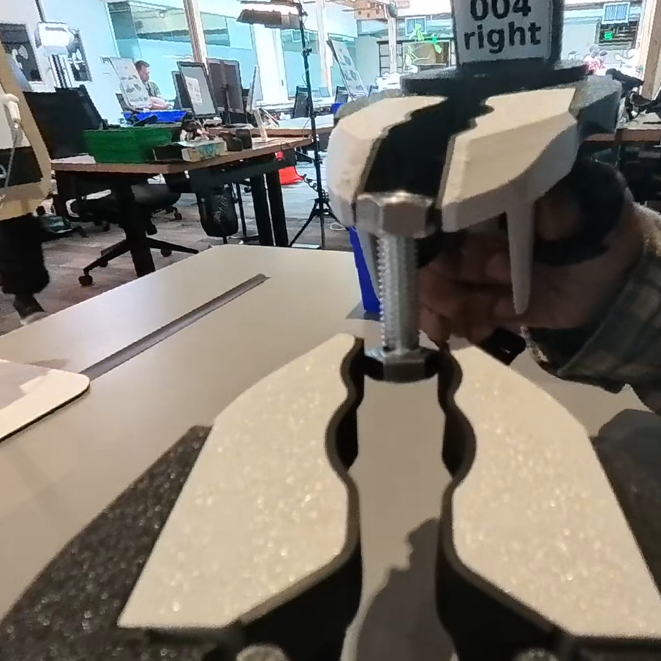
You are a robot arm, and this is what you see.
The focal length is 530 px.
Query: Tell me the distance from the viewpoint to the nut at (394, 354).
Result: Seen from the camera, the nut at (394, 354) lies at a depth of 12.4cm.
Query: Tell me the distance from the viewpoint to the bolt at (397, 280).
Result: Seen from the camera, the bolt at (397, 280) lies at a depth of 11.8cm.
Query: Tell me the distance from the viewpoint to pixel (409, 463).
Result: Seen from the camera, pixel (409, 463) lies at a depth of 34.1cm.
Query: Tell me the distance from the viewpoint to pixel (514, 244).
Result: Seen from the camera, pixel (514, 244) lies at a depth of 14.5cm.
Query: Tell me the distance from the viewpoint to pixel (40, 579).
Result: Seen from the camera, pixel (40, 579) lies at a depth of 7.1cm.
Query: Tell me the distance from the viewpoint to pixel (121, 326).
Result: Seen from the camera, pixel (121, 326) lies at a depth of 62.3cm.
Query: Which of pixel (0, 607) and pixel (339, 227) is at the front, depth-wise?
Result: Of the two, pixel (0, 607) and pixel (339, 227), the one nearest the camera is pixel (0, 607).
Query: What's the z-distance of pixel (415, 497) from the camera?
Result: The scene depth at pixel (415, 497) is 31.0cm.
